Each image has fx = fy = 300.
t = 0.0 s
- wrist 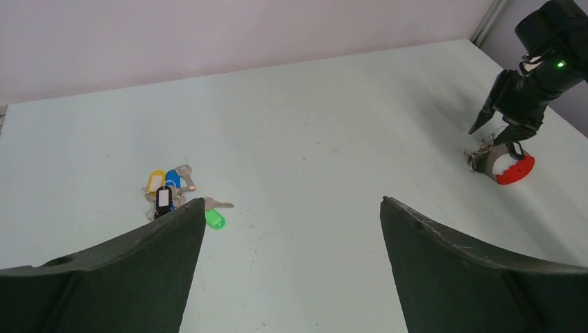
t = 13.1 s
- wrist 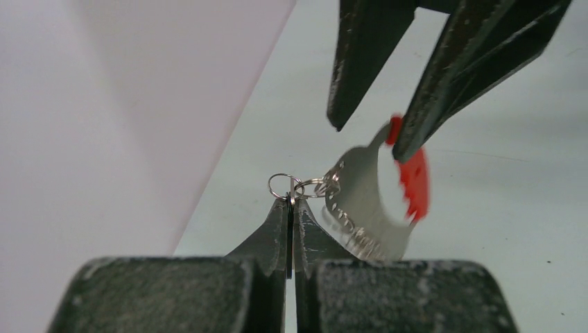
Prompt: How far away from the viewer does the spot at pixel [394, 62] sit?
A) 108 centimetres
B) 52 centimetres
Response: B) 52 centimetres

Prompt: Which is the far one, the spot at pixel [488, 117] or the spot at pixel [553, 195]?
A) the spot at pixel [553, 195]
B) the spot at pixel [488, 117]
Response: B) the spot at pixel [488, 117]

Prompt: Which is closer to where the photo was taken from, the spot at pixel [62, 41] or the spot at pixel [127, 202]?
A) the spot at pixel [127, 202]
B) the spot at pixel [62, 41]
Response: B) the spot at pixel [62, 41]

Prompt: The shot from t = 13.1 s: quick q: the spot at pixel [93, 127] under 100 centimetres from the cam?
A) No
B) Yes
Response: B) Yes

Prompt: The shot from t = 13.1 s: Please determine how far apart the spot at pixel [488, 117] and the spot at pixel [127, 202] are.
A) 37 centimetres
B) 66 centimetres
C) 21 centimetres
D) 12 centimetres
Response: B) 66 centimetres

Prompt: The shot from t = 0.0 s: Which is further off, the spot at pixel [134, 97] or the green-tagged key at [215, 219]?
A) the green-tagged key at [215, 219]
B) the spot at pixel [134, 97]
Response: B) the spot at pixel [134, 97]

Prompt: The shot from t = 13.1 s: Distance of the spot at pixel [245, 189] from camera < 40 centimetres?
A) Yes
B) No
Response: B) No

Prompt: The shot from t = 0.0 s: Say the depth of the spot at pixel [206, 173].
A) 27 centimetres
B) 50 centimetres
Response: B) 50 centimetres

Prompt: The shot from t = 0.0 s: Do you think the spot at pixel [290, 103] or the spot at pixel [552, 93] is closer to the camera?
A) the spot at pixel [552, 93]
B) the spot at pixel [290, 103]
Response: A) the spot at pixel [552, 93]

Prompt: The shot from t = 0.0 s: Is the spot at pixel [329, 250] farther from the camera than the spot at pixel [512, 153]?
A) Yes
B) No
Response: B) No

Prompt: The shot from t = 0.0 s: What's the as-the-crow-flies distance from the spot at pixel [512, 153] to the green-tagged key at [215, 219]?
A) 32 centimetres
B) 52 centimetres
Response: B) 52 centimetres

